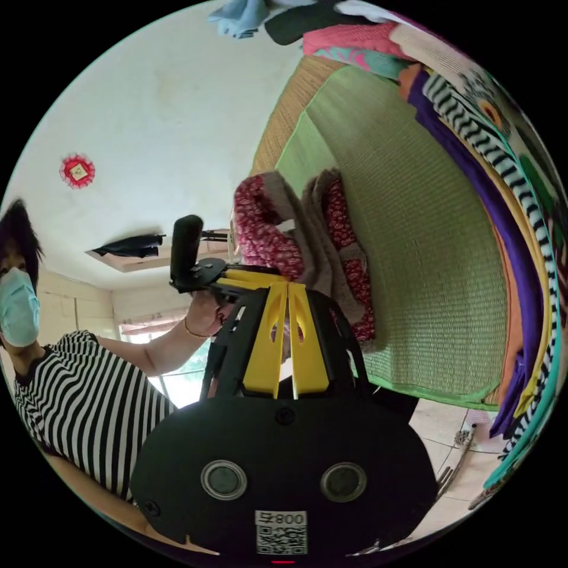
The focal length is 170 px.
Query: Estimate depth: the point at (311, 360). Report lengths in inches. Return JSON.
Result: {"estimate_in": 3}
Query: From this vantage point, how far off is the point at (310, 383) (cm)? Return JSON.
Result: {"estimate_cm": 6}
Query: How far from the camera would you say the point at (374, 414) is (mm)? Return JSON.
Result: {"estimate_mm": 43}
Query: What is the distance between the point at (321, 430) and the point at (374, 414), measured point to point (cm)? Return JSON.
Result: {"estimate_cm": 2}
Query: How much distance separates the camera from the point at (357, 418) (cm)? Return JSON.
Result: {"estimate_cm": 4}
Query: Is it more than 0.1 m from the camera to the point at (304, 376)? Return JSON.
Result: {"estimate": false}
